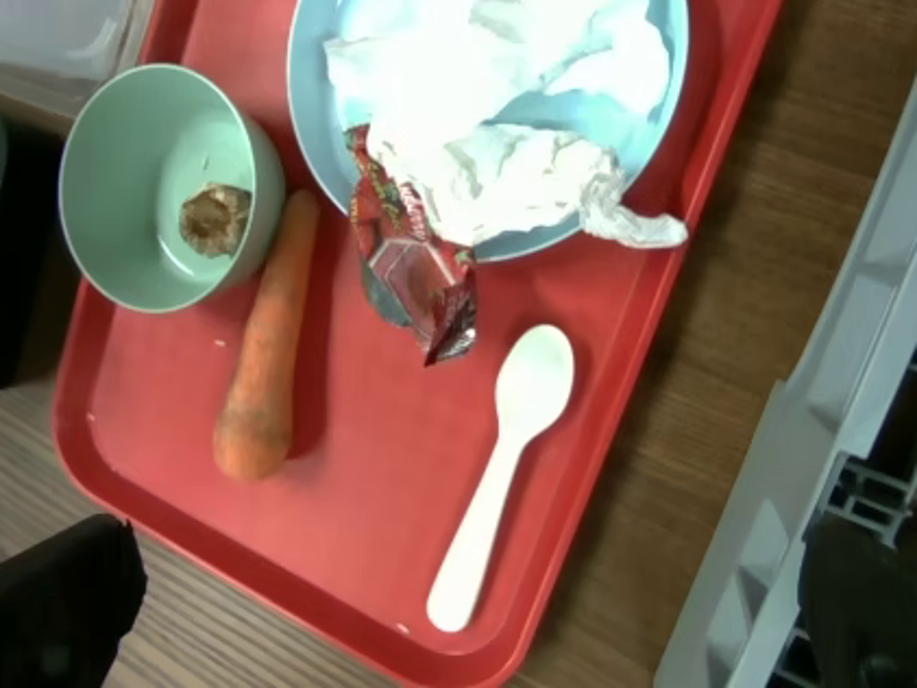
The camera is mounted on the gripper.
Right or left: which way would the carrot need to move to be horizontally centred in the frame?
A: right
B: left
A: right
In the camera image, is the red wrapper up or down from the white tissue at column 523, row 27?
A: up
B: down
B: down
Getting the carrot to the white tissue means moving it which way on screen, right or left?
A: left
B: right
B: right
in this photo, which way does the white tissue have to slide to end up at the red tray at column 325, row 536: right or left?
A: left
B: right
A: left
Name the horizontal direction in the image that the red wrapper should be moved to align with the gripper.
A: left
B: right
B: right
